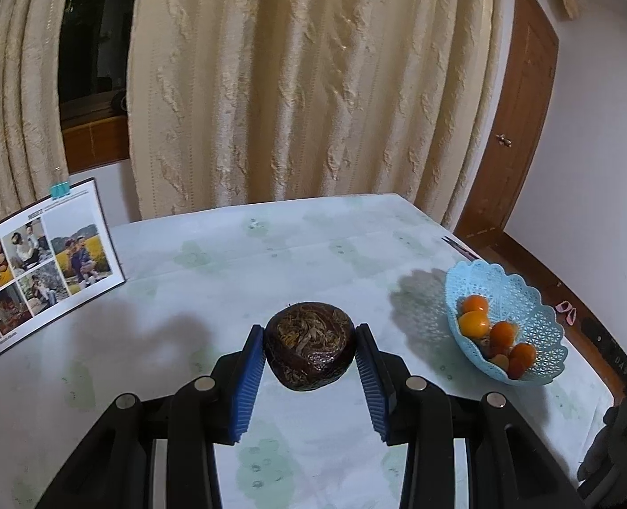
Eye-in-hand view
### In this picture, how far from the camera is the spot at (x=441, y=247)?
Approximately 48.9 centimetres.

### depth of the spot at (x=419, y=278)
Its depth is about 40.0 centimetres.

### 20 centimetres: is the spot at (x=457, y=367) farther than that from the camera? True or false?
True.

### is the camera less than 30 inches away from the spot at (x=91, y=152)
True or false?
True.

